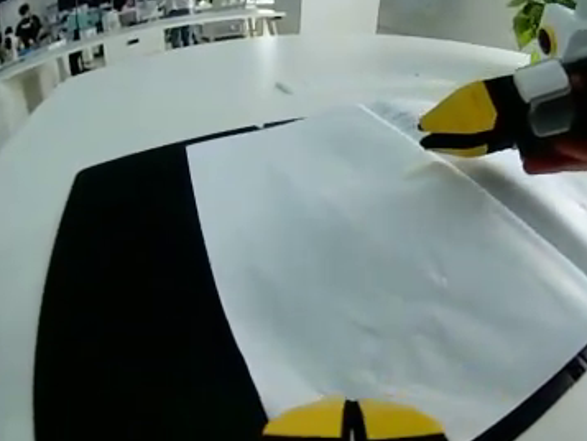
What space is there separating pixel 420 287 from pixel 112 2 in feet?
14.50

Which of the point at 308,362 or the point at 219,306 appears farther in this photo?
the point at 219,306

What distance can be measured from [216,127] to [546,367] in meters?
0.34

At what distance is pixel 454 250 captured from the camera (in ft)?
0.58

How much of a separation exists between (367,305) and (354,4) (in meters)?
3.03

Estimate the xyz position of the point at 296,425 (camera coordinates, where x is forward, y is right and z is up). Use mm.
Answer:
(89, -1, -59)

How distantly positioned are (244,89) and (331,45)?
422mm

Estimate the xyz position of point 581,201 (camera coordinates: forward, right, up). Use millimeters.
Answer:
(208, 229, 19)

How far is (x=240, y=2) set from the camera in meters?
3.90

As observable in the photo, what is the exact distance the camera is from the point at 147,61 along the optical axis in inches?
28.53

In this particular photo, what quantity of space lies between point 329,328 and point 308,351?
15mm

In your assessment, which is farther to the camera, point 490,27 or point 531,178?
point 490,27

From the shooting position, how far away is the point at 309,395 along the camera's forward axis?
4.81 inches

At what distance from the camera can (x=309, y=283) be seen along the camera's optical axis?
0.17m

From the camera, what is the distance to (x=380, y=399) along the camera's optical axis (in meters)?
0.12

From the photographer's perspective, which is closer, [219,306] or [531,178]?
[219,306]

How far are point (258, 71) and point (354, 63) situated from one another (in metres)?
0.18

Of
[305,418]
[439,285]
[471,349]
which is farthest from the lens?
[439,285]

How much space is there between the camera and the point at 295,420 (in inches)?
3.59

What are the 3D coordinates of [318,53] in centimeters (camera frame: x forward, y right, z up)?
(66.6, 4.0, 34.9)

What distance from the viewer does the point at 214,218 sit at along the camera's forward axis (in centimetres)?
21.6

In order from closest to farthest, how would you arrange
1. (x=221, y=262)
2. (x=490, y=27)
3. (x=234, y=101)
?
(x=221, y=262), (x=234, y=101), (x=490, y=27)

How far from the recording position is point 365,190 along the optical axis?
0.754 ft
